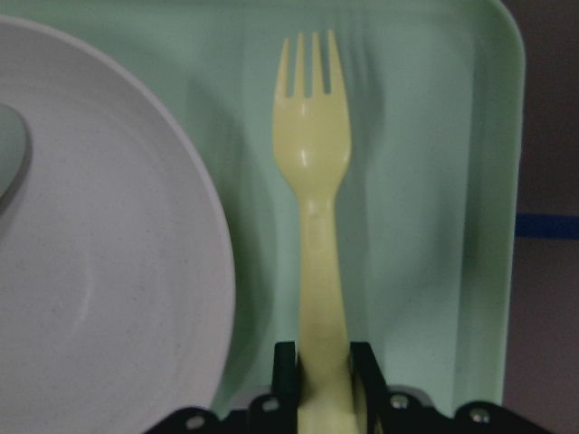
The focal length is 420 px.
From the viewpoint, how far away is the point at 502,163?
0.17 m

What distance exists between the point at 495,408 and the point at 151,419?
0.13 metres

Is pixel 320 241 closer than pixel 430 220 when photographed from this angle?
Yes

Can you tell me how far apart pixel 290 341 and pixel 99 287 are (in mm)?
81

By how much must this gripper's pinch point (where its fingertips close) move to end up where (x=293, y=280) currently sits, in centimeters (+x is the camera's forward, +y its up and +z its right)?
(1.2, 3.2, -1.1)

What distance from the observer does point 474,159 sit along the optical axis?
0.17m

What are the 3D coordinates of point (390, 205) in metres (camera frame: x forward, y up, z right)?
(0.171, 0.005, 0.041)

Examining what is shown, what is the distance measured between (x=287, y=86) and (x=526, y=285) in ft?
0.41

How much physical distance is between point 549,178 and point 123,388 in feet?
0.64

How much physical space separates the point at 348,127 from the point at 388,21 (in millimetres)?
53

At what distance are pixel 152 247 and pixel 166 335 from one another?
3.7 cm

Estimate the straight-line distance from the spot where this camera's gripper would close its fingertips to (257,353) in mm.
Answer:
29

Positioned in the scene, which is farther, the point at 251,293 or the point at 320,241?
the point at 251,293

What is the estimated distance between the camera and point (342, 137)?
153mm

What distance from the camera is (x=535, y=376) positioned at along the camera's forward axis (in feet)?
0.57

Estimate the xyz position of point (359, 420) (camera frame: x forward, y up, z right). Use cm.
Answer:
(13.7, -6.6, 2.2)

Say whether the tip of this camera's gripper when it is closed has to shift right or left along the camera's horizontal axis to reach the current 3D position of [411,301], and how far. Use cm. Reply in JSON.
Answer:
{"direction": "right", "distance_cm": 3.7}

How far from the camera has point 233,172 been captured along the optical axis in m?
0.17

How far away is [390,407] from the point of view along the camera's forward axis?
11.1 centimetres

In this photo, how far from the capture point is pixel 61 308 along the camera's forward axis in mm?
172

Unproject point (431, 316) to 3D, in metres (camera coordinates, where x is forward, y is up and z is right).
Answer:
(0.172, -0.040, 0.058)

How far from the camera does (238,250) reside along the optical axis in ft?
0.57

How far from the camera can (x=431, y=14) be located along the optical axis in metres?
0.17

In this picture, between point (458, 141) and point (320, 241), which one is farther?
point (458, 141)

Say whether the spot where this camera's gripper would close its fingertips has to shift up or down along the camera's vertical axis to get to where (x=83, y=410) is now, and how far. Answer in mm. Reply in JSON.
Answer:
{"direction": "down", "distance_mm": 22}
